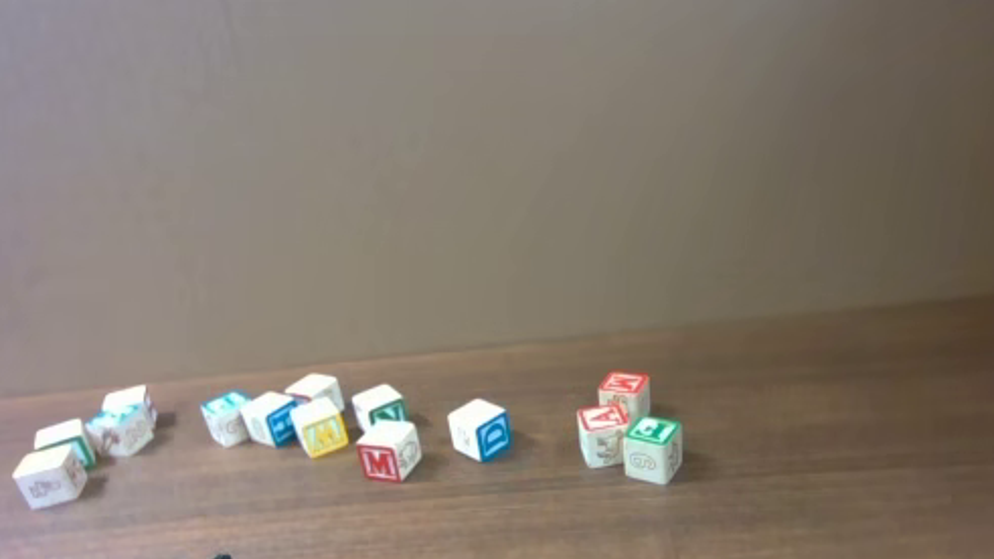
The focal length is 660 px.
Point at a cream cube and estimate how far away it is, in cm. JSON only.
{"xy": [47, 472], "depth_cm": 46.0}
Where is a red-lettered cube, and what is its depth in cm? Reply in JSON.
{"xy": [600, 420], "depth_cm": 44.4}
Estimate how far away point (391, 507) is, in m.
0.43
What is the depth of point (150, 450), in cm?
52.4
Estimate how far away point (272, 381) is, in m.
0.62
